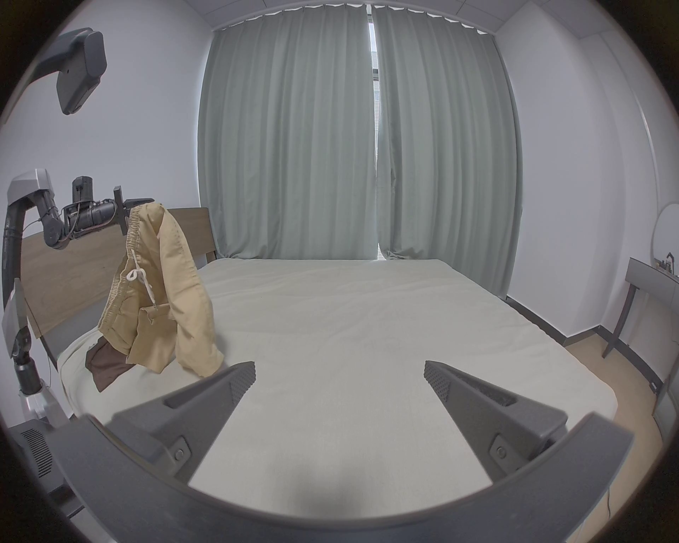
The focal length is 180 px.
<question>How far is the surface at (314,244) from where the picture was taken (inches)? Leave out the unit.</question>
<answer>57.9</answer>
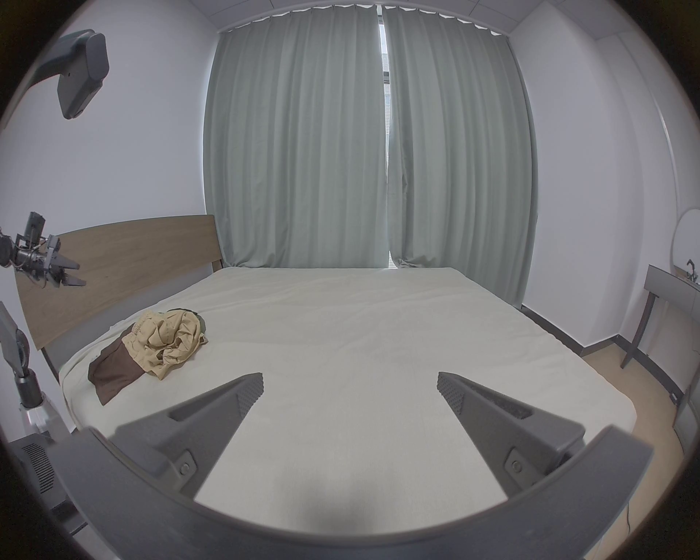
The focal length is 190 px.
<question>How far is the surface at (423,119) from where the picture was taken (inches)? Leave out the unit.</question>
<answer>41.5</answer>
